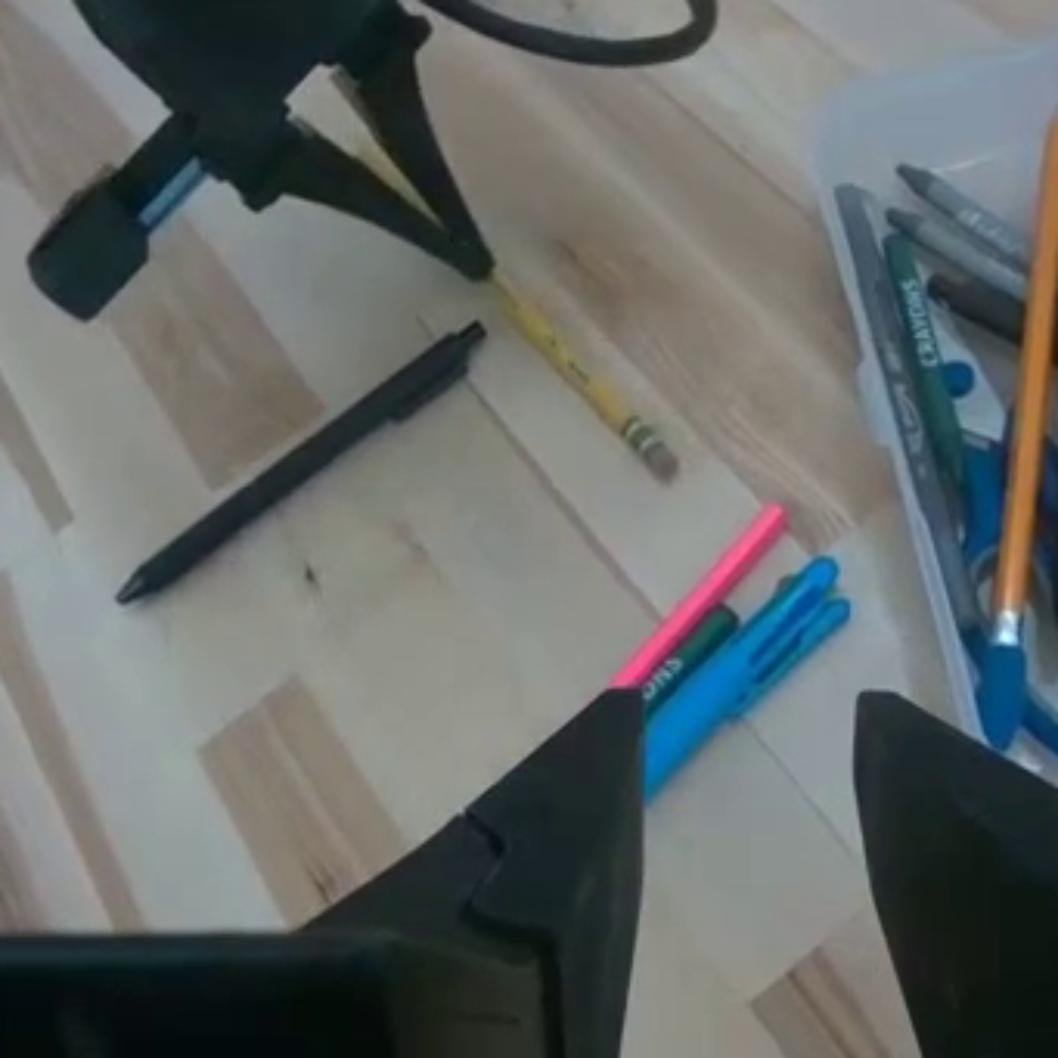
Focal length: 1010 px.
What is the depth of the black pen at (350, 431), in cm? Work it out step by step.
Actual size ≈ 14.5 cm
Edge pixels: (119, 603), (483, 334)
Size in the image = √((483 − 119)² + (603 − 334)²) = 453 px
Distance from the camera = focal length × actual size / size in the image = 1010 × 14.5 / 453 = 32.3 cm
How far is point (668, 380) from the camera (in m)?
0.318
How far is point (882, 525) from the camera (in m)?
0.288
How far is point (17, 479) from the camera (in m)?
0.350
